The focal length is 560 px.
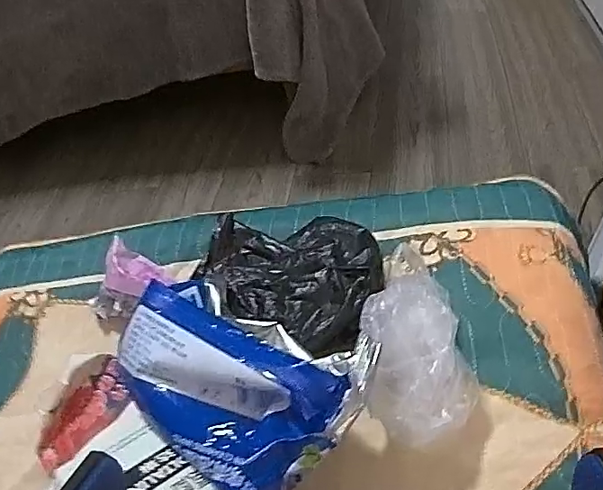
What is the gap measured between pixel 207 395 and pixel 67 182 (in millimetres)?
864

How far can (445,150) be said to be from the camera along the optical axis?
0.82 meters

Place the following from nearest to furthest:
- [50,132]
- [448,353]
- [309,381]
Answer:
1. [309,381]
2. [448,353]
3. [50,132]

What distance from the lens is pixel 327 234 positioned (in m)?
0.36

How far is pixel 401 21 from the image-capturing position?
1187mm

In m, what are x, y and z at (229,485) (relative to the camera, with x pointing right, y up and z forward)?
(-0.034, -0.108, 0.234)

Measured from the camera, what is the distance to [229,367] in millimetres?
253

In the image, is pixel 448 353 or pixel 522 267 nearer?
pixel 448 353

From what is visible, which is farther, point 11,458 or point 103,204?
point 103,204

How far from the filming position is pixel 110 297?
38.1 centimetres

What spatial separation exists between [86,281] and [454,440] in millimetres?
307

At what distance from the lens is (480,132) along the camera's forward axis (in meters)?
0.84

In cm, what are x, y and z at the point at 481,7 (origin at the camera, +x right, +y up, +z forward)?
(41.2, 57.6, 118.9)

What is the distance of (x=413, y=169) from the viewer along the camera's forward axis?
80.5 cm

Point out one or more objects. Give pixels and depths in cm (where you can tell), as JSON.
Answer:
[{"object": "blue wipes pack", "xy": [230, 407], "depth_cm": 26.0}, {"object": "clear plastic bag", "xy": [419, 371]}, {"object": "black bag", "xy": [302, 276], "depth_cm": 33.2}]

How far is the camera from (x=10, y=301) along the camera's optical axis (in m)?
0.43

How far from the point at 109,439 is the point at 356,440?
0.15 metres

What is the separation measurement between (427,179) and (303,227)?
452 mm
